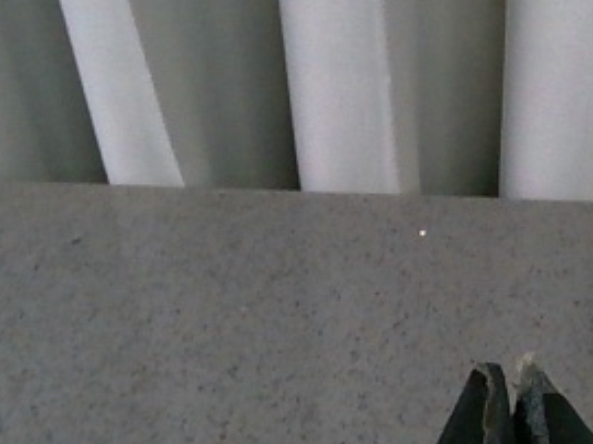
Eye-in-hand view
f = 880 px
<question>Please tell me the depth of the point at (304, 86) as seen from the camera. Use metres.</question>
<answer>0.523</answer>
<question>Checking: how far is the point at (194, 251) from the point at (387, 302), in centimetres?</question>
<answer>12.4</answer>
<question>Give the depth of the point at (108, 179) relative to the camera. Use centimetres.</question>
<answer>61.2</answer>
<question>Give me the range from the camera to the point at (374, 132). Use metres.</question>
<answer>0.527</answer>
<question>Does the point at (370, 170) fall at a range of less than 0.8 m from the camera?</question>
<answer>Yes</answer>
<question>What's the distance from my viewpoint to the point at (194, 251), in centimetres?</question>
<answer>52.9</answer>
